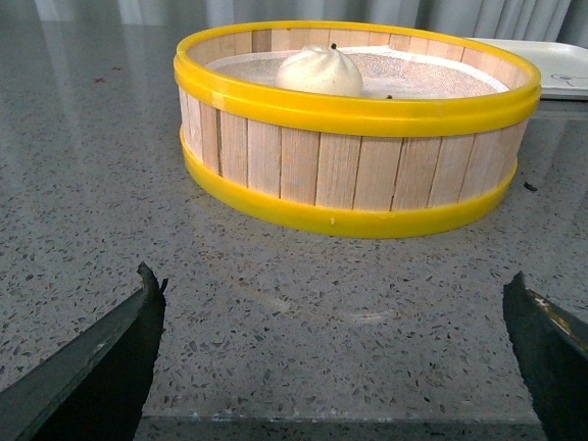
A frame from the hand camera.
For the fingertips to be even with the bun at (319,70), the arm must advance 18.2 centimetres.
The distance separating the yellow-rimmed steamer basket at (354,168) from the fingertips is 8.8 centimetres.
